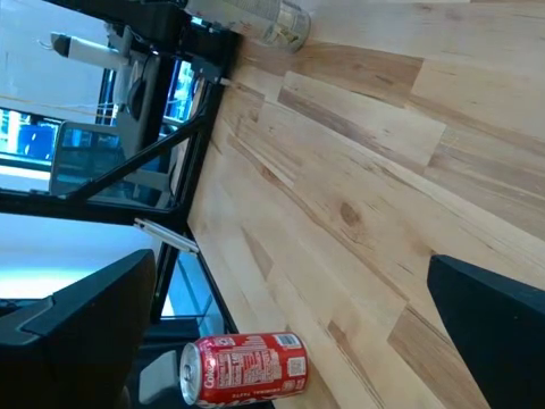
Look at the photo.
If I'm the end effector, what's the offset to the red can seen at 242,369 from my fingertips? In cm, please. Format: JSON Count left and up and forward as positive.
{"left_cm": 3.2, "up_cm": -21.2, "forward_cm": 17.4}
